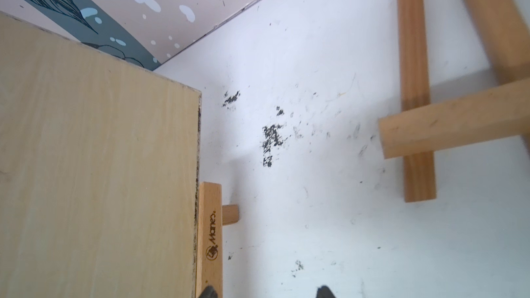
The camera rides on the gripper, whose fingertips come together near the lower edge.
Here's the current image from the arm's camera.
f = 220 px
Question: What's the planar correction from the current tool axis to the plywood board at (75, 131) in cm?
Answer: left: 13.6, then up: 4.1

Question: How far in front of the end effector tip, along its axis, is the plywood board at (75, 131) in cm? Digits only.
Answer: 8.8

